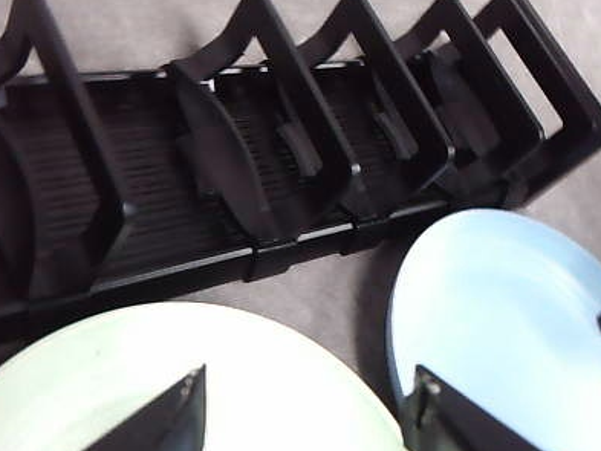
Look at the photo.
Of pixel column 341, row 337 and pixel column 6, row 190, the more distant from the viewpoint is pixel column 341, row 337.
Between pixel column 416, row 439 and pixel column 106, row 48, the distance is 0.307 m.
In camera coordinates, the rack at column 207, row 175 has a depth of 0.336 m.
